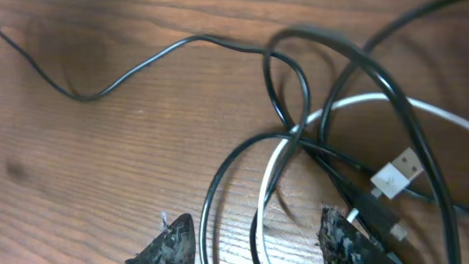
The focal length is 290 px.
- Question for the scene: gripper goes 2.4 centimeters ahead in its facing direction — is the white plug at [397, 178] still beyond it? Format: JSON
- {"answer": true}
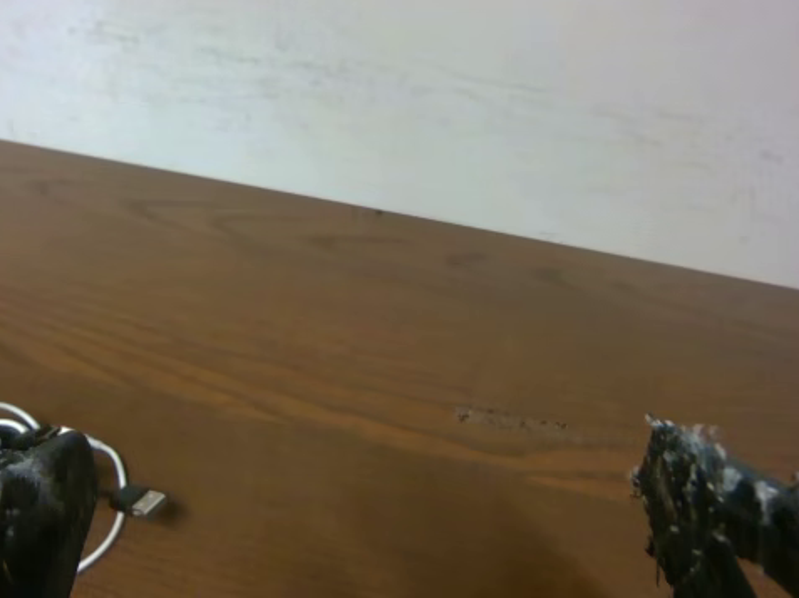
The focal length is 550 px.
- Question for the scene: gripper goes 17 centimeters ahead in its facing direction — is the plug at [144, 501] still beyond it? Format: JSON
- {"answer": false}
